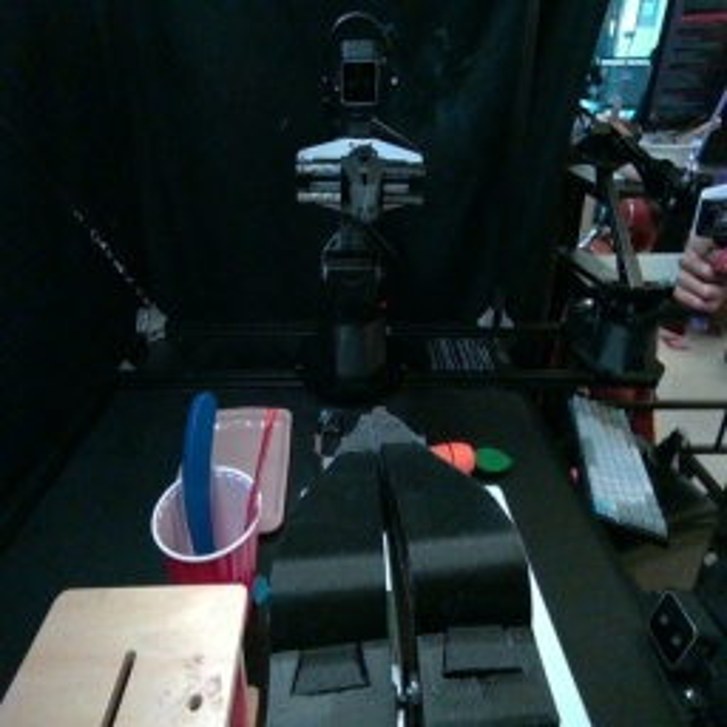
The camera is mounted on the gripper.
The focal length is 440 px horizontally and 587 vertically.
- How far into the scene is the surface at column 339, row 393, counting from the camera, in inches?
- Estimated at 30.3 in.
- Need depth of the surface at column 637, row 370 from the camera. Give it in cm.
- The camera is 78.9 cm from the surface at column 637, row 370.
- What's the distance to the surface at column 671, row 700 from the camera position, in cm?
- 41.5 cm.
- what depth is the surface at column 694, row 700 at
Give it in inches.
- Approximately 15.8 in.
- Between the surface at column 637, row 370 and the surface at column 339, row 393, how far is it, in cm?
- Best guess: 54.1 cm.
